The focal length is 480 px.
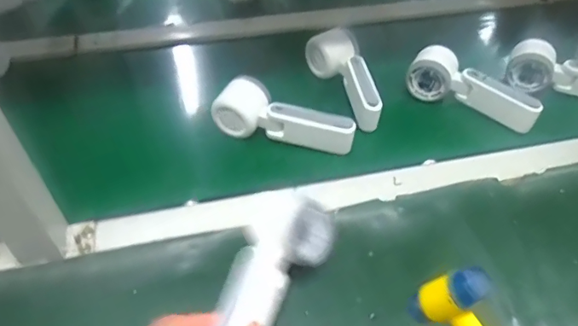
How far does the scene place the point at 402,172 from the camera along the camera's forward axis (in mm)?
534

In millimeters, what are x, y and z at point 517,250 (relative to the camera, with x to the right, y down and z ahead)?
(222, 85, 462)

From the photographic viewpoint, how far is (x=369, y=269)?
0.449 metres

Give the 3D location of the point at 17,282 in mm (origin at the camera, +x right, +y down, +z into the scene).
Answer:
(-235, 103, 412)

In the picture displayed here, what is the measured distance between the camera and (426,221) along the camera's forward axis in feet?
1.561

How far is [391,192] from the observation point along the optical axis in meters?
0.520

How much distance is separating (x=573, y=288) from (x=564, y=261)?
2.7cm

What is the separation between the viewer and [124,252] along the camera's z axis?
1.437 ft

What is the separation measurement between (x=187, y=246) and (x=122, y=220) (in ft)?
0.262

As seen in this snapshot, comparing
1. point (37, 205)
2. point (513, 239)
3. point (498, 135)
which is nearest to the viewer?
point (37, 205)

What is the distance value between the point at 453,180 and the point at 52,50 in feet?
1.819

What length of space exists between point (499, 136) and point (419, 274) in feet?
0.750

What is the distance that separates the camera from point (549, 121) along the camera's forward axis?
25.89 inches

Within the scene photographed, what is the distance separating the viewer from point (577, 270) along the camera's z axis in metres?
0.454

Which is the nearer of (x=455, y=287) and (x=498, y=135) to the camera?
(x=455, y=287)

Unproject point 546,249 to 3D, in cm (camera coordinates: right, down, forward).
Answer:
(25.2, 8.5, 46.5)

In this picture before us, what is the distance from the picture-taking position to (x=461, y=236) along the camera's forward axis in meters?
0.465

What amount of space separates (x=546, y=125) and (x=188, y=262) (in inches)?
20.48

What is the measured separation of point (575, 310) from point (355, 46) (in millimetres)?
390

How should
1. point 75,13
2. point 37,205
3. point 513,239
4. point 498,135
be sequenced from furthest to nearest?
point 75,13 > point 498,135 > point 513,239 > point 37,205

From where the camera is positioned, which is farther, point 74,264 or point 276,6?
point 276,6

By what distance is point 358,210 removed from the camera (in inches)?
19.20

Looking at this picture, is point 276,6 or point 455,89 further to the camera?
point 276,6
